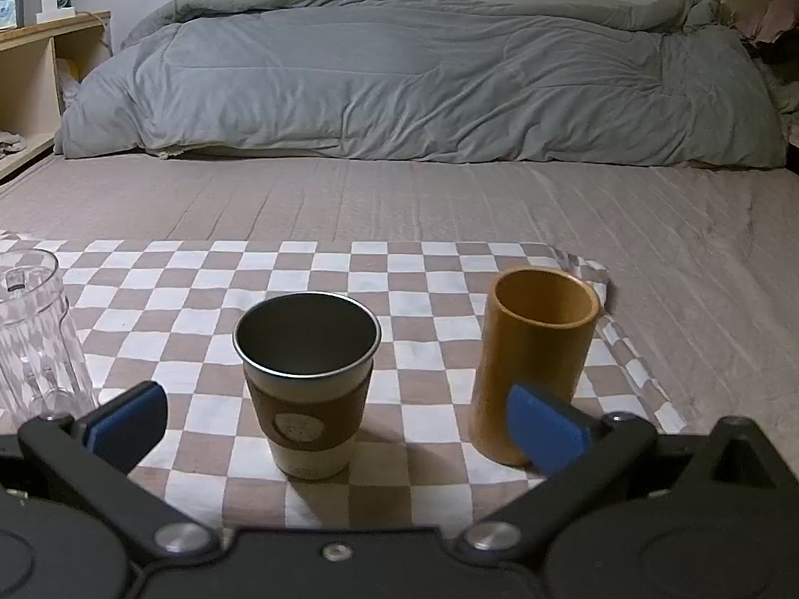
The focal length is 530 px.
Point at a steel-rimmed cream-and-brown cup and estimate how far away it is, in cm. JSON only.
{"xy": [304, 349], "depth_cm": 33.3}
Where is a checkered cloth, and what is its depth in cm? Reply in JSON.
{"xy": [154, 311], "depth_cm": 49.2}
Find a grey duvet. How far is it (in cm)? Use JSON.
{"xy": [348, 73], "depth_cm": 113.4}
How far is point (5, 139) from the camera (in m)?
1.012
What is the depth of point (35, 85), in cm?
113.2
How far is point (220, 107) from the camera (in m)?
1.096
